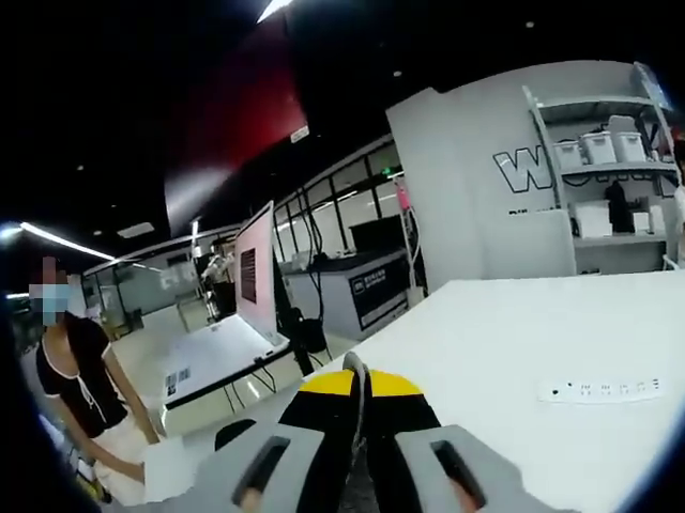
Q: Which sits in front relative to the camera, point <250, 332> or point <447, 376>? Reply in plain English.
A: Point <447, 376> sits closer.
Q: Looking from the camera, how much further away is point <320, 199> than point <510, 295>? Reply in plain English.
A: By about 13.3 ft.
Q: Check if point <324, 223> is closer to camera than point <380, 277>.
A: no
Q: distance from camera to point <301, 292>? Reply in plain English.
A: 8.6 ft.
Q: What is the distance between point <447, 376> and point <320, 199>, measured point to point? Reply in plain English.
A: approx 15.4 ft
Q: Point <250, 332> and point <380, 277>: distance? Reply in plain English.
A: Best guess: 6.4 ft.
